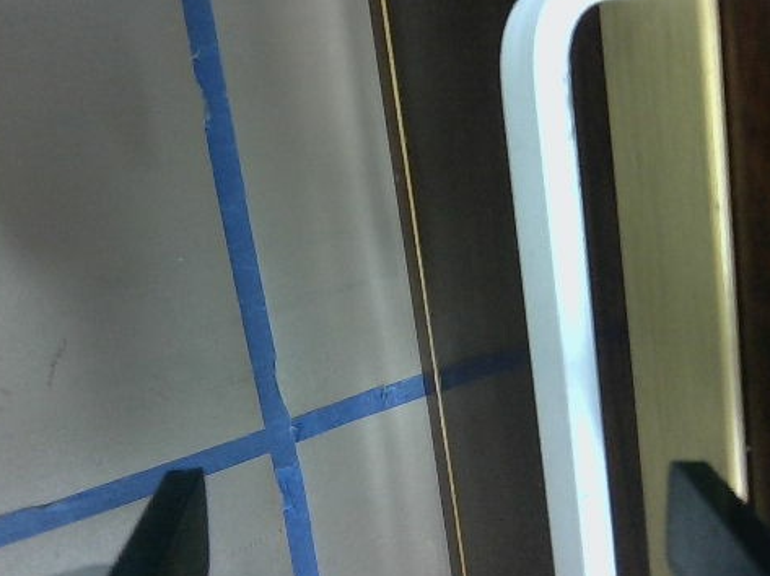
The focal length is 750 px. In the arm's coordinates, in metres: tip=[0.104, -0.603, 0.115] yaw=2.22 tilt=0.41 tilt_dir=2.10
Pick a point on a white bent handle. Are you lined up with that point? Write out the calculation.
White bent handle: at (544, 13)
Going straight down, the gripper lands at: (269, 319)
Offset right in the image ≈ 0.017 m
Offset up in the image ≈ 0.097 m
Image right, in the arm's axes = (cos(yaw), sin(yaw)) = (cos(2.22), sin(2.22)) = (-0.605, 0.797)
Image up, in the arm's axes = (-sin(yaw), cos(yaw)) = (-0.797, -0.605)
Move = offset right × image right + offset up × image up = 0.017 × (-0.605, 0.797) + 0.097 × (-0.797, -0.605) = (-0.088, -0.045) m
Target = tip + move = (0.104, -0.603) + (-0.088, -0.045) = (0.016, -0.648) m
Length of the move = √((-0.088)² + (-0.045)²) = 0.099 m
Lined up (within 0.02 m)? 0.099 ≥ 0.02, so no
